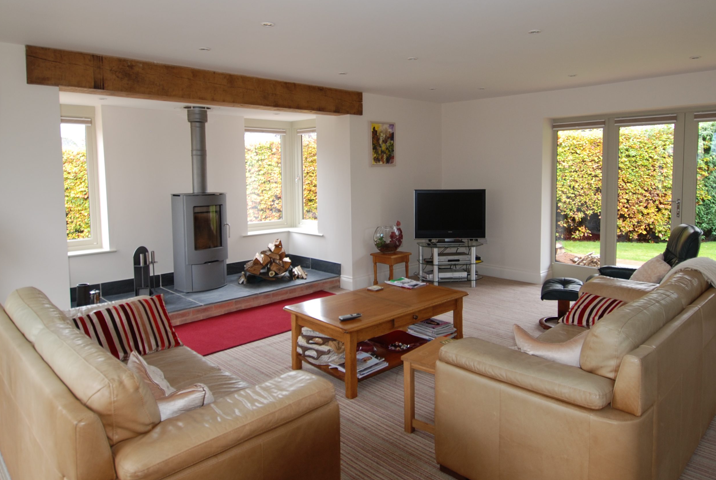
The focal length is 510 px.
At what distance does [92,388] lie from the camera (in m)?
1.72

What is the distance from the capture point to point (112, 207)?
237 inches

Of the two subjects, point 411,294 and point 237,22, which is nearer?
point 237,22

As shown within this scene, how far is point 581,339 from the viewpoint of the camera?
2.15 metres

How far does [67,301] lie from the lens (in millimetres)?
4200

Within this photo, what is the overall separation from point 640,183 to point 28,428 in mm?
5895

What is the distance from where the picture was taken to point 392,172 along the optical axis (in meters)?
6.73

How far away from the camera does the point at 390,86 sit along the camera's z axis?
5.71m

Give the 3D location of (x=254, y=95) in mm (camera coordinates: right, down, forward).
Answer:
(-1024, -1449, 5049)

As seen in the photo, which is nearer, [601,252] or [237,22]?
[237,22]

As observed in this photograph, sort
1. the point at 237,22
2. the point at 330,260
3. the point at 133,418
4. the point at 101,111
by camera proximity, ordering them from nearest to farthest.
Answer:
the point at 133,418 < the point at 237,22 < the point at 101,111 < the point at 330,260

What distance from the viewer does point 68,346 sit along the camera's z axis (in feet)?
6.48

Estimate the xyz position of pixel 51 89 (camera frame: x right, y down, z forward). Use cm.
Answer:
(-232, -115, 393)

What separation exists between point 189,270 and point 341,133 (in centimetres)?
242

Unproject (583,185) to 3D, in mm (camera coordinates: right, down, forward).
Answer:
(2830, -691, 6166)

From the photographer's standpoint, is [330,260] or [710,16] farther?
[330,260]

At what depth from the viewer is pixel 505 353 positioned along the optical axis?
2.31 meters

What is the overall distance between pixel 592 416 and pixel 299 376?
115 cm

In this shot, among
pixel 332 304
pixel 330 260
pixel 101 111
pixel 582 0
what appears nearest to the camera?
pixel 582 0

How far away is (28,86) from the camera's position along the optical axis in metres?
3.85

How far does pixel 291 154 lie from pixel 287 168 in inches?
8.4

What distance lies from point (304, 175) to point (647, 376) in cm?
637

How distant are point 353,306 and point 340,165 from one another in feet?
9.28
